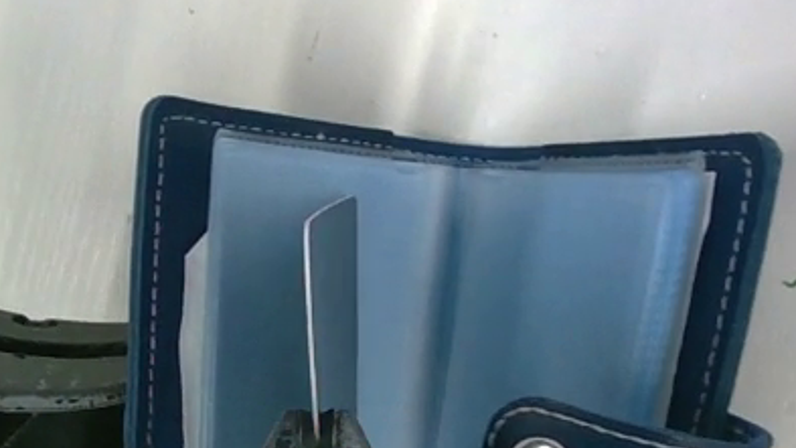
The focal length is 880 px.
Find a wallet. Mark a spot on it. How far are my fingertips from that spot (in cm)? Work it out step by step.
Where the fingertips would meet: at (316, 426), depth ≈ 15.0 cm
Wallet: at (483, 294), depth ≈ 15.0 cm
Ahead = object depth - fingertip depth = 15.0 - 15.0 = 0.0 cm
Right of the fingertips ≈ 2.8 cm
Down from the fingertips ≈ -2.2 cm
Total distance = √(ahead² + right² + down²) = √(0.0² + 2.8² + (-2.2)²) = 3.6 cm
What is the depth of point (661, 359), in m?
0.137
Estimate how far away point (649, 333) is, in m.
0.137
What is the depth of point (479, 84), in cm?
19.6
